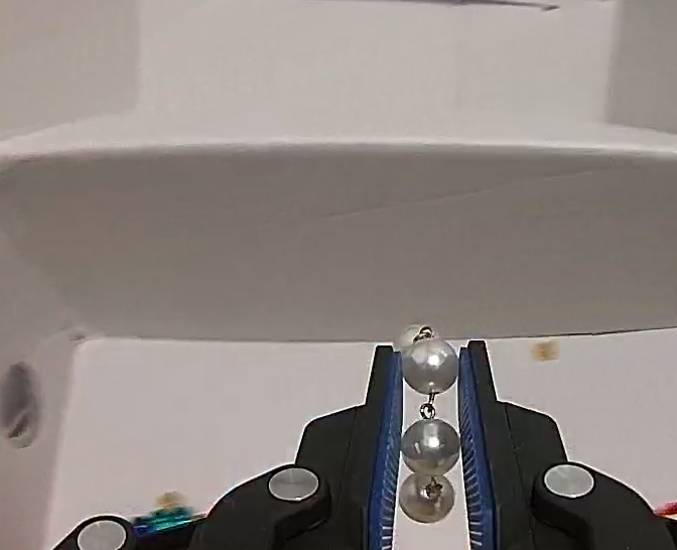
> depth from camera for the spot at pixel [90, 346]
Give it in inches. A rough figure will do. Use a full sentence.
The spot at pixel [90, 346] has a depth from the camera of 11 inches.
> What depth would a depth sensor at the camera report for the spot at pixel [261, 511] in inches? A rough figure will do. Use a full sentence.
The spot at pixel [261, 511] has a depth from the camera of 3 inches.
> Quick check: how far is the spot at pixel [597, 401] from the spot at pixel [421, 534] in inches? A rough figure will do. Reply in plain English.
Straight-line distance, the spot at pixel [597, 401] to the spot at pixel [421, 534]: 4 inches.
> Check whether the distance from the camera to the spot at pixel [597, 401] is below 20 inches.
yes
> Which is the more distant of the spot at pixel [655, 299] and the spot at pixel [570, 238]? Use a full sentence.
Of the pair the spot at pixel [655, 299] and the spot at pixel [570, 238], the one farther out is the spot at pixel [655, 299].
> What distance is the spot at pixel [38, 207] from the camera at in inches? A rough figure will do. Use a full sentence.
The estimated depth of the spot at pixel [38, 207] from the camera is 8 inches.
> The spot at pixel [655, 299] and the spot at pixel [261, 511]: distance in inches? A rough figure will do. Use a full sentence.
As the crow flies, the spot at pixel [655, 299] to the spot at pixel [261, 511] is 10 inches.
> How far does the camera sit from the spot at pixel [421, 534] in inches? A rough figure will do. Use a full sentence.
From the viewpoint of this photo, the spot at pixel [421, 534] is 9 inches away.
